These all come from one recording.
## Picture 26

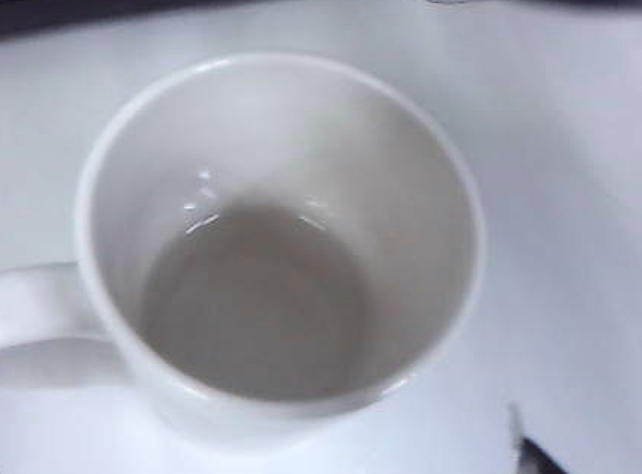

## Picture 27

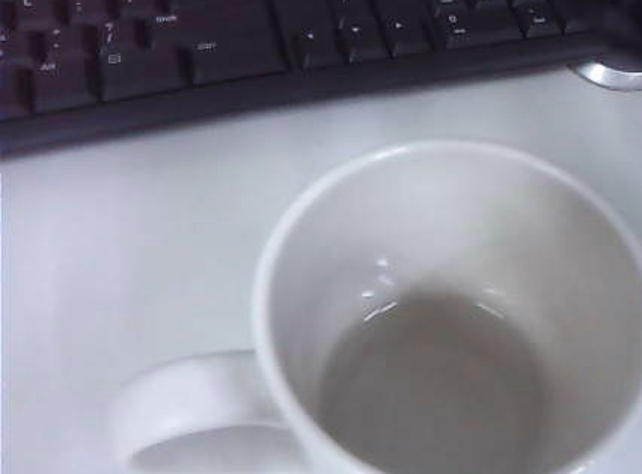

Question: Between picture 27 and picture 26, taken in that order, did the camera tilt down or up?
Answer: Down

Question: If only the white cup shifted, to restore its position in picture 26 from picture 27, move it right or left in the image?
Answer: Left

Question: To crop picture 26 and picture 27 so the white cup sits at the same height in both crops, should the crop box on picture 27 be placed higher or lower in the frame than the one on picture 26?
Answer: Lower

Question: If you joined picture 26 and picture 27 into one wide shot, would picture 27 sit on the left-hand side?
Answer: Yes

